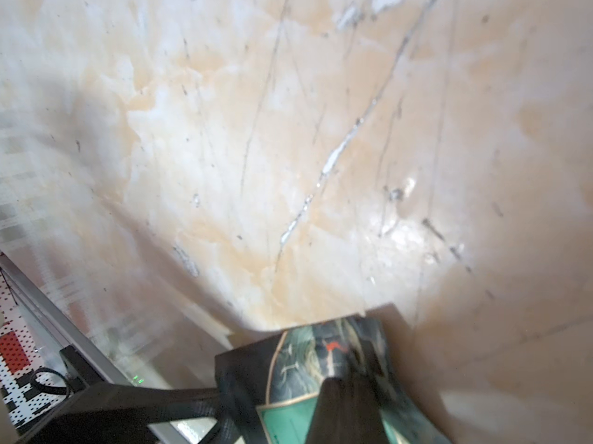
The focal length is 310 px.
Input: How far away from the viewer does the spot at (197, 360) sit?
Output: roughly 16.6 cm
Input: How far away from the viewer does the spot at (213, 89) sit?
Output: roughly 9.6 cm
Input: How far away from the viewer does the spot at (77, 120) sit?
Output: roughly 16.3 cm
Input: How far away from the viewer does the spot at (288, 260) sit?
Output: roughly 9.9 cm
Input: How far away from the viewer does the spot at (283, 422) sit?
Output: roughly 11.4 cm
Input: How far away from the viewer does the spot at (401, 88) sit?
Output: roughly 6.1 cm
